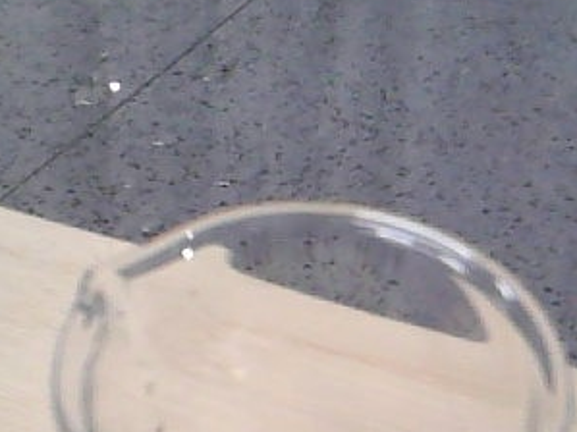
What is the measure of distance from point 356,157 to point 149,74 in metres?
0.092

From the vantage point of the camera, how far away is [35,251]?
234 millimetres

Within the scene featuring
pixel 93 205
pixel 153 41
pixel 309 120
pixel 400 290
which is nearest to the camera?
pixel 400 290

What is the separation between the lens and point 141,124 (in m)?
0.322

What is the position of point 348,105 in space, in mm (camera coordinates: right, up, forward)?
(21, 39, 334)

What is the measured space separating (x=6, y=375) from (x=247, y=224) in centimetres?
11.6

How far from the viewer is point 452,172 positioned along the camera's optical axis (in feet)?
0.979

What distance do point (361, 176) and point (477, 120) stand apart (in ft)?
0.183

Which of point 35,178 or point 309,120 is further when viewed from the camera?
point 309,120

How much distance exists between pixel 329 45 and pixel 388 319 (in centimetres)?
28.0

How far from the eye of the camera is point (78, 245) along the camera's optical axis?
9.27 inches

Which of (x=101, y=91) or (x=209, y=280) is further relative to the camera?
(x=101, y=91)

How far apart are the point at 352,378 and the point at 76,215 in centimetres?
18.1

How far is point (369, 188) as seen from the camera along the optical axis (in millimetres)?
291

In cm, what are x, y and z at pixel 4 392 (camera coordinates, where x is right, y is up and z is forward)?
(-5.8, -3.6, 19.5)

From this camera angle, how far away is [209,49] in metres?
0.369

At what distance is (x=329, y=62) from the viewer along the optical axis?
361 mm

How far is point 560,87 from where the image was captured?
1.133 ft

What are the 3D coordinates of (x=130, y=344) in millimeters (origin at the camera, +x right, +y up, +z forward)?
(-17, -14, 101)

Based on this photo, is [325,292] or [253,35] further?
[253,35]

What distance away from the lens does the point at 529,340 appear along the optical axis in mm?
95

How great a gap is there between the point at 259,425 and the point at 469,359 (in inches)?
1.26

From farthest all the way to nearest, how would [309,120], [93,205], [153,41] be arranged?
1. [153,41]
2. [309,120]
3. [93,205]
